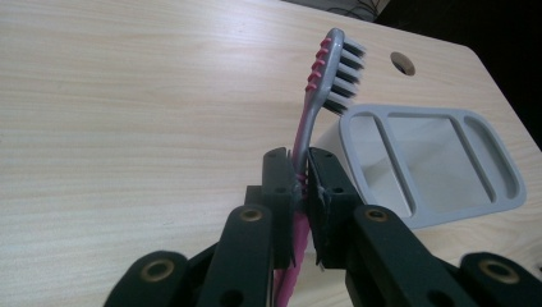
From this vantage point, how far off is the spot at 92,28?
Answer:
0.255 m
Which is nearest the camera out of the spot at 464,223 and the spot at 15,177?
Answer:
The spot at 15,177
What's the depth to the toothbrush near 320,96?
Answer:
0.098 m
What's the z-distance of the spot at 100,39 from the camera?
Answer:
0.253 m
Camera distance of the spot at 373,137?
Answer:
0.179 m
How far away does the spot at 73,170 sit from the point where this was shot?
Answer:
0.197 m
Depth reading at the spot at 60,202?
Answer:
0.186 m
